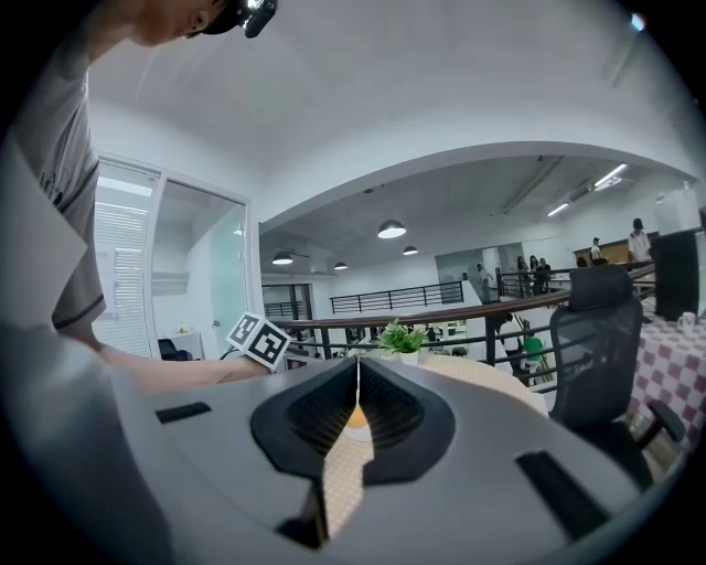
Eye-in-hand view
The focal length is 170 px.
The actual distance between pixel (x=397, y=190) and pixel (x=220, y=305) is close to 431 cm.
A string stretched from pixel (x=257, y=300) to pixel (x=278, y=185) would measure 135 cm.
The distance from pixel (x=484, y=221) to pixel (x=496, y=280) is 237 cm.
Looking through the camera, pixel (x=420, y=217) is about 551 cm away.
